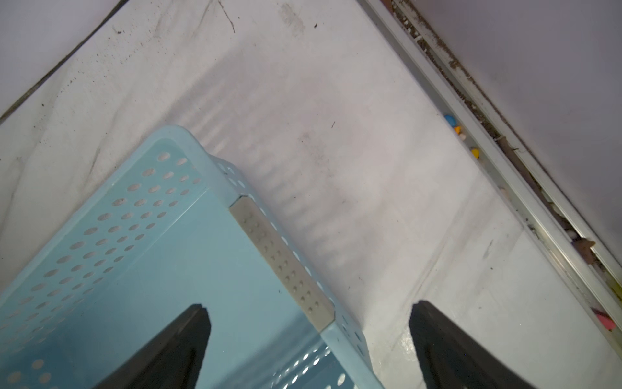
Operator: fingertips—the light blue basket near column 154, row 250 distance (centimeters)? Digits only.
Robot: 20.1
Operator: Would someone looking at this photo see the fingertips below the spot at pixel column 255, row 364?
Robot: no
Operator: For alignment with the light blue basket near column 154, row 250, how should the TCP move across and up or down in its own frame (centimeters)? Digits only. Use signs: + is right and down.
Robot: -15.7, 6.2
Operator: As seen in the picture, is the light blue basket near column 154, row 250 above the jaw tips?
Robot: yes
